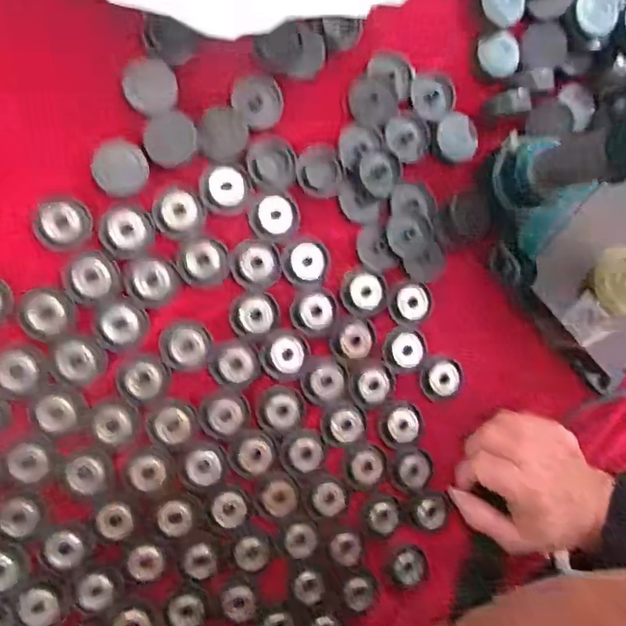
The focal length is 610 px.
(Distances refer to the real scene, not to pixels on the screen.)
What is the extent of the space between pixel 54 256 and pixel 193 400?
0.123 m

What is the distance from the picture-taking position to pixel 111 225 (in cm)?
37.5

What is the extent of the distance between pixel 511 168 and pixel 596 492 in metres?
0.240

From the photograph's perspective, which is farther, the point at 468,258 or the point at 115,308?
the point at 468,258

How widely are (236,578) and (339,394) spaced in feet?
0.459

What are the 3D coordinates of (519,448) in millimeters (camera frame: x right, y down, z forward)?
(143, 94, 422)

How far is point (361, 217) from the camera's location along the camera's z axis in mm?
420

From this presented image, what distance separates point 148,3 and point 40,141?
10.3 cm

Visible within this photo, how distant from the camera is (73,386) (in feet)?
1.227

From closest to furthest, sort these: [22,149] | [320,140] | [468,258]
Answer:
[22,149]
[320,140]
[468,258]

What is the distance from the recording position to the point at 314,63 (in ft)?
1.327

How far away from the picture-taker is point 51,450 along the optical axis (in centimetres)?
37.3

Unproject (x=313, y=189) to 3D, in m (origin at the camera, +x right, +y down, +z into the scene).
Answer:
(0.000, -0.083, 0.410)

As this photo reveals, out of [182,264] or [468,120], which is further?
[468,120]

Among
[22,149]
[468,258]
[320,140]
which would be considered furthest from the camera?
[468,258]

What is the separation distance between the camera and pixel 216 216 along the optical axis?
390 mm

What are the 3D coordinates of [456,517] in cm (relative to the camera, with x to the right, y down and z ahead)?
(10.4, 14.9, 44.2)

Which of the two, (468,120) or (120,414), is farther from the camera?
(468,120)

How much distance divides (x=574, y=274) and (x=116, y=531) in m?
0.358

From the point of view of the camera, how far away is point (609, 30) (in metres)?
0.431

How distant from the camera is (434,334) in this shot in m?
0.507

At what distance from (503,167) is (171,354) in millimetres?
257

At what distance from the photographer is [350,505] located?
42.6 cm
